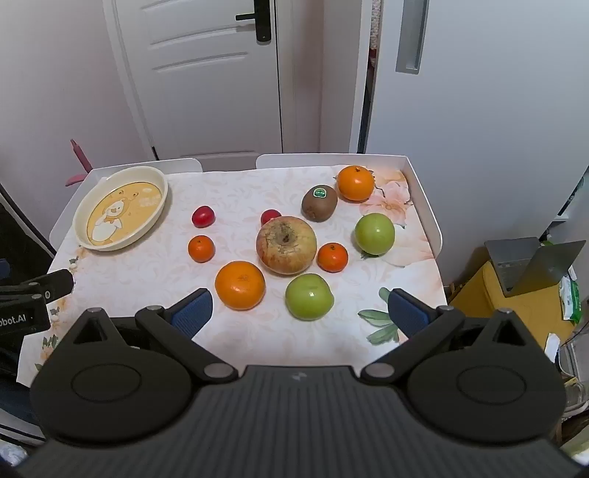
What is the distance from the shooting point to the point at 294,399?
0.157 ft

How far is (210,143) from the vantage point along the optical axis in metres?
1.422

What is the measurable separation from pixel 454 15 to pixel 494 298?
75.7cm

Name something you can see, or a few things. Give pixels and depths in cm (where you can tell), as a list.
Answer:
- sticker (320, 192): 40.0 cm
- small red fruit (270, 217)
- green apple (309, 296): 28.5 cm
- small mandarin (332, 257): 33.8 cm

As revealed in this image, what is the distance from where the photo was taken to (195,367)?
57 millimetres

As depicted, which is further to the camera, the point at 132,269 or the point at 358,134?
the point at 358,134

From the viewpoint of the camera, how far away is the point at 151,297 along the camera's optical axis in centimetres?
32.5

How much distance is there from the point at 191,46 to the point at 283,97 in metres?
0.519

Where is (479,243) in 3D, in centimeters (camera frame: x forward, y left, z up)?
(81.1, -63.5, -6.3)

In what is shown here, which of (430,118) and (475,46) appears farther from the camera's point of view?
(430,118)

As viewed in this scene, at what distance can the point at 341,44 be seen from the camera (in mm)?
535

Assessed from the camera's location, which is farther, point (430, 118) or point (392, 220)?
point (430, 118)

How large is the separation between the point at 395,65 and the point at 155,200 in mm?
488

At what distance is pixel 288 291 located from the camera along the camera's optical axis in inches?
11.72

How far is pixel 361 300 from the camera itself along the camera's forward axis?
0.324 m

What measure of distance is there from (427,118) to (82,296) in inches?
27.45

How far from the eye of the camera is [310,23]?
3.087 ft

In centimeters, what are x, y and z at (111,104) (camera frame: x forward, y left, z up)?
(102.7, 92.5, 59.8)
